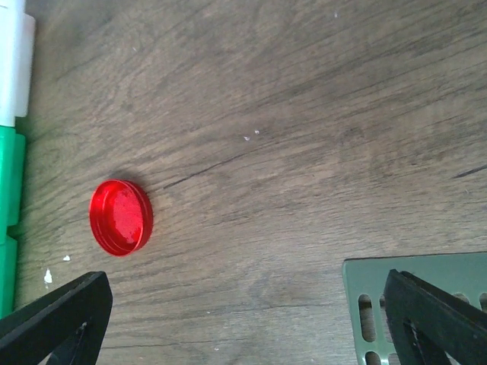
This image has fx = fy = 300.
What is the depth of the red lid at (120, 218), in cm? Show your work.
Physical size ≈ 6.4 cm
Edge pixels: (120, 180), (120, 256)
Size in pixels = 256 - 180 = 76 px
Depth = focal length · physical size / size in pixels = 300 · 6.4 / 76 = 25.3 cm
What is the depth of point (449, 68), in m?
0.147
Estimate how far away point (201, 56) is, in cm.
21.4
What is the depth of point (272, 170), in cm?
19.4
